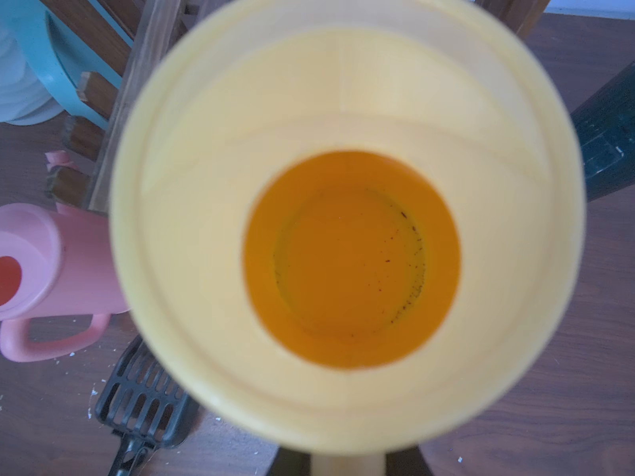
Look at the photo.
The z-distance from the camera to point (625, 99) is 17.1 cm.
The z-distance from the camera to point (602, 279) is 28.5 cm.
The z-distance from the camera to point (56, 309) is 25.7 cm.
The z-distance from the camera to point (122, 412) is 30.2 cm.
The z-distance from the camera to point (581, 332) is 27.7 cm.
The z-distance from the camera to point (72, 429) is 33.6 cm.
